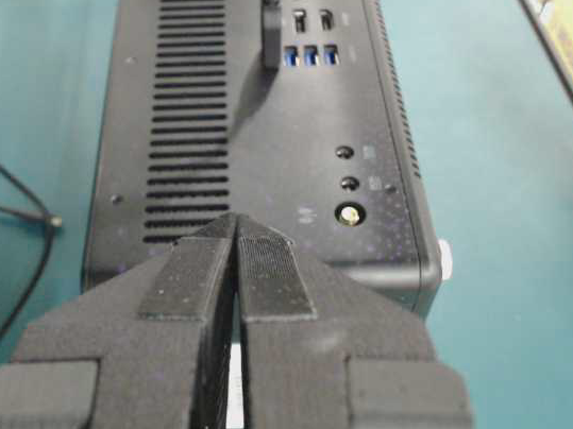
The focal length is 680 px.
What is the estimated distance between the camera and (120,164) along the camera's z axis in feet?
0.797

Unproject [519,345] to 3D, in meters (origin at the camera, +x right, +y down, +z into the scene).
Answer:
(0.142, 0.080, 0.422)

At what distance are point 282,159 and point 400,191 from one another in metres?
0.044

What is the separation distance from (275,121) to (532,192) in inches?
11.86

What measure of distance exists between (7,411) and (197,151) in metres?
0.181

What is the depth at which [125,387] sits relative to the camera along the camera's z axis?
7.8 cm

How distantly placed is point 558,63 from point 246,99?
0.417 metres

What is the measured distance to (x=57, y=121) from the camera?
52.2 cm

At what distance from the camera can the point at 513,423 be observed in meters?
0.393

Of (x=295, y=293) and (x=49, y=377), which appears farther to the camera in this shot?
(x=295, y=293)

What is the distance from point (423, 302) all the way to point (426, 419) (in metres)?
0.164

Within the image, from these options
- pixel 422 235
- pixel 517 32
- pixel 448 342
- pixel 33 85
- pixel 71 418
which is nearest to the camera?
pixel 71 418

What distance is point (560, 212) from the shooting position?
488 millimetres

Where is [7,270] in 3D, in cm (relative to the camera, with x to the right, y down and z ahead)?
(-18.4, 3.7, 43.8)

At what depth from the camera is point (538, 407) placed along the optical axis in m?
0.399

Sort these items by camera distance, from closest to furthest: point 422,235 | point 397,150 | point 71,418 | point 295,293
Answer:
1. point 71,418
2. point 295,293
3. point 422,235
4. point 397,150

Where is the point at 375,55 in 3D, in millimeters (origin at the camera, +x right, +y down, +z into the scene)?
(37, -66, 284)

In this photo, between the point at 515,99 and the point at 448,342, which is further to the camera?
the point at 515,99

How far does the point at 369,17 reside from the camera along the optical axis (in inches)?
11.80

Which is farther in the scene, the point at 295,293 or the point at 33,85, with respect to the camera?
the point at 33,85

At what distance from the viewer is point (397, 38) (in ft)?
1.976

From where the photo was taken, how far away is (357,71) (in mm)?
278

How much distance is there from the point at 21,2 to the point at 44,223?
0.265 m
